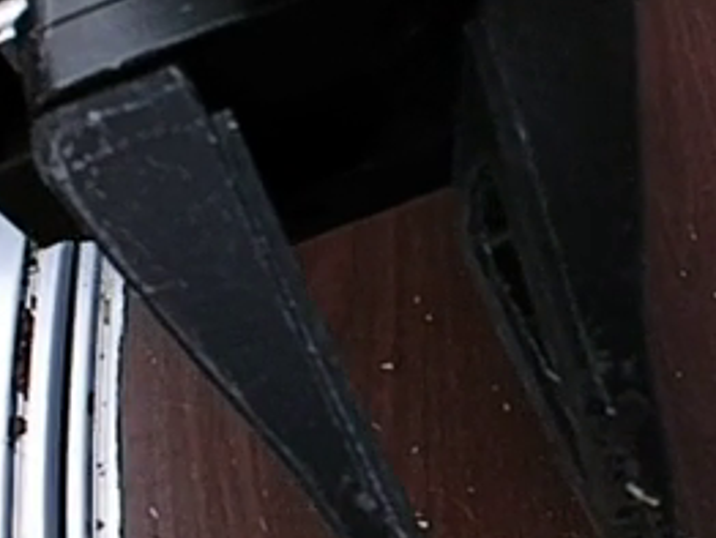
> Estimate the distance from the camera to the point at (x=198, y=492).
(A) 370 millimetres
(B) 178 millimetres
(A)
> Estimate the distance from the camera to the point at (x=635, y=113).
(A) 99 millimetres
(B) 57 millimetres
(A)
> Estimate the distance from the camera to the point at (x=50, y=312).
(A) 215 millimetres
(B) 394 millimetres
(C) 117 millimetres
(B)
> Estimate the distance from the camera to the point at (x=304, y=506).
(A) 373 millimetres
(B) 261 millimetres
(A)
